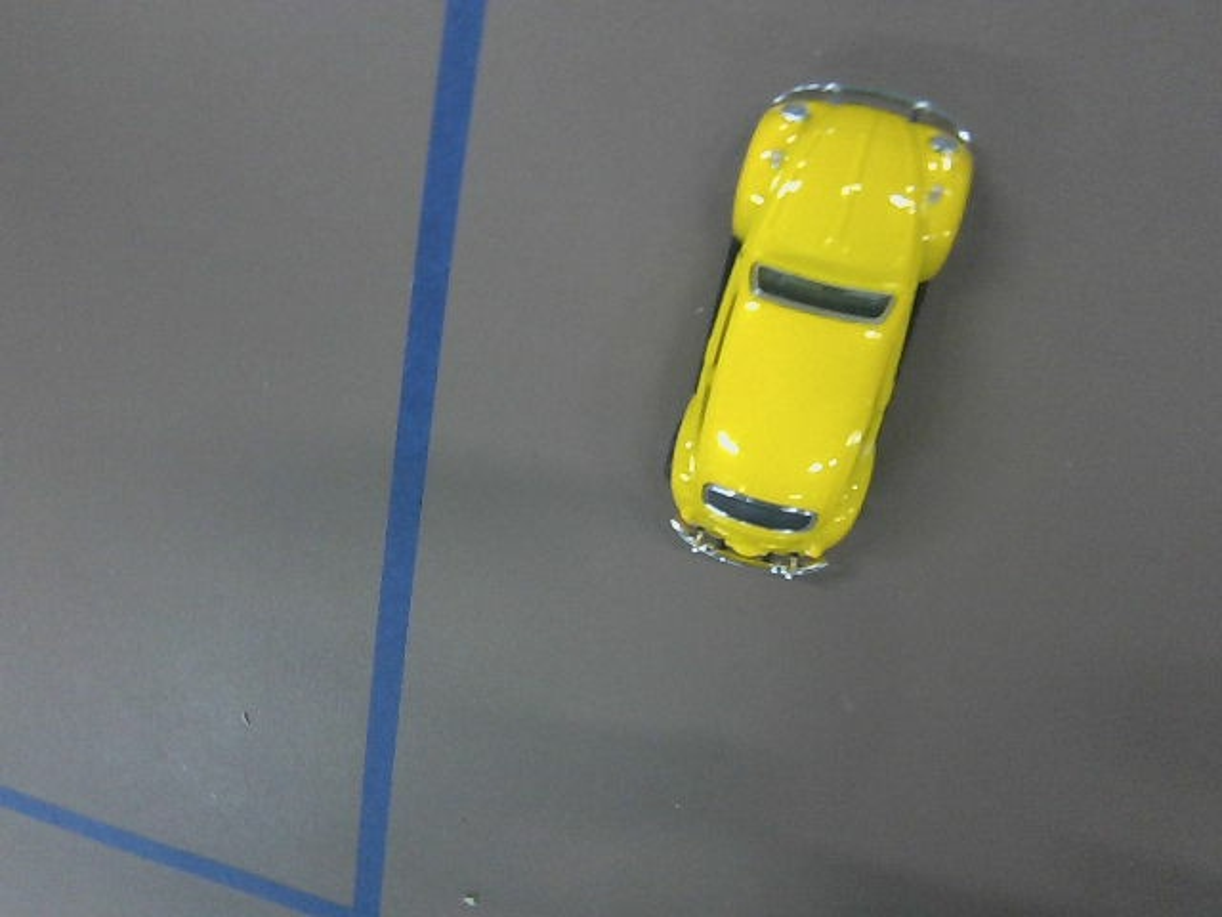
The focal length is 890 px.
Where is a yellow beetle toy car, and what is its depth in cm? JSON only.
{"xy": [823, 325], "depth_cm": 19.2}
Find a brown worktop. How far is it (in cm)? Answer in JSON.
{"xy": [993, 725], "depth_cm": 24.6}
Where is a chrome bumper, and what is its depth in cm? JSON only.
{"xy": [785, 566], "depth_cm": 22.0}
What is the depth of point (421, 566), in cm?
26.5
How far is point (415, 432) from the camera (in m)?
0.251
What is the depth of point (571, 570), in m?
0.256
